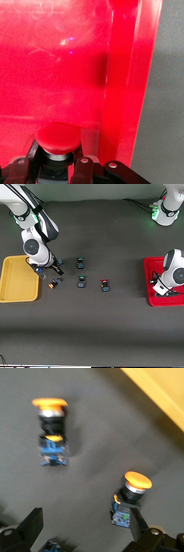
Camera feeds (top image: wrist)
- Width of the red-capped button near column 58, row 138 please. Report lengths in millimetres.
- About 38 mm
- The red-capped button near column 58, row 138 — depth (millimetres)?
- About 138 mm
